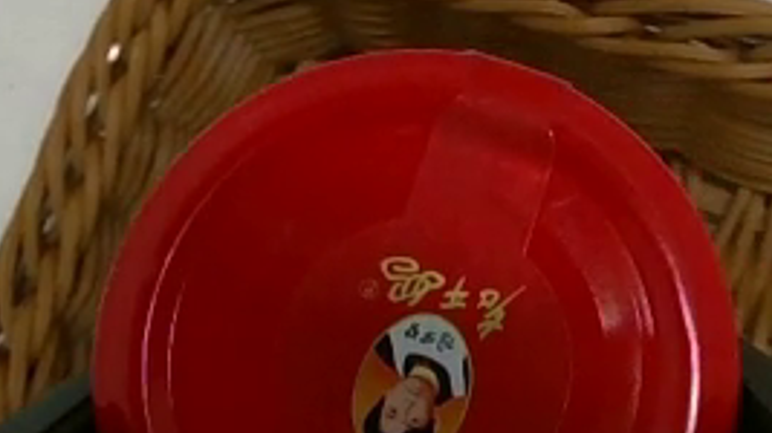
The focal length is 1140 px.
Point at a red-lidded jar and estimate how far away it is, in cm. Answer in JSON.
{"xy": [417, 365], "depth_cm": 11.1}
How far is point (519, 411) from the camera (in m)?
0.110
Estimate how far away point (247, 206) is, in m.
0.113
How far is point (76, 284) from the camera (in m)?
0.215
